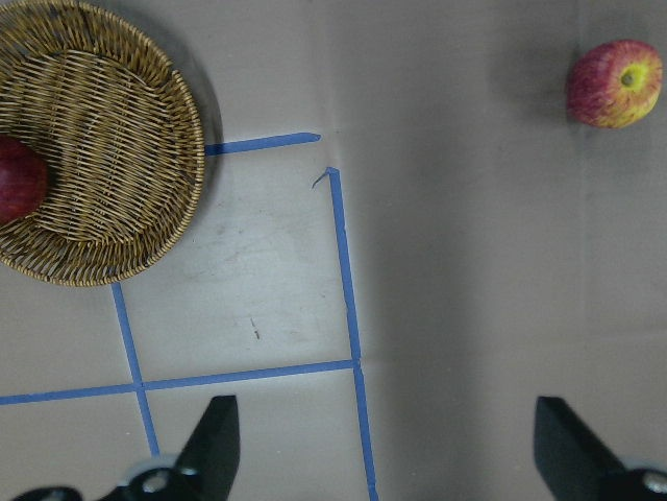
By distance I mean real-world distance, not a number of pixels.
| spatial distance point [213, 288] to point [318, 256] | 11 centimetres. |
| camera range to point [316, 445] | 55 centimetres. |
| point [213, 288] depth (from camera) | 50 centimetres. |
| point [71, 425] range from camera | 54 centimetres. |
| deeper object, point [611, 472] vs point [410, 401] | Point [410, 401]. |
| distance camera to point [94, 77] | 44 centimetres. |
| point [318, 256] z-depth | 49 centimetres. |
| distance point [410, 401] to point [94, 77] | 45 centimetres. |
